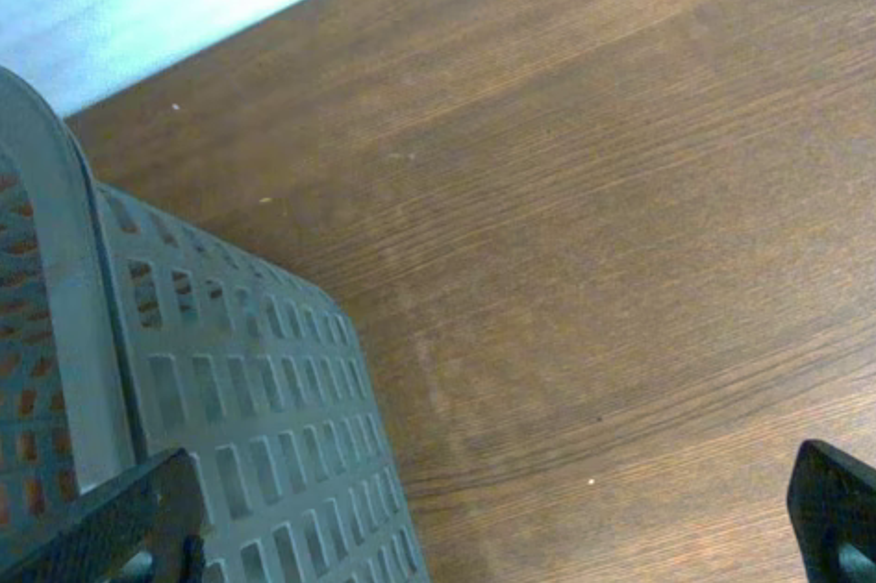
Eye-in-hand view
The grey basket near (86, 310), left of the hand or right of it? left
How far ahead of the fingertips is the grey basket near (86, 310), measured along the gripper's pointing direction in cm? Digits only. 7.4
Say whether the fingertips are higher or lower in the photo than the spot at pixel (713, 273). lower
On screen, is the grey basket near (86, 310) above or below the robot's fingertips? above
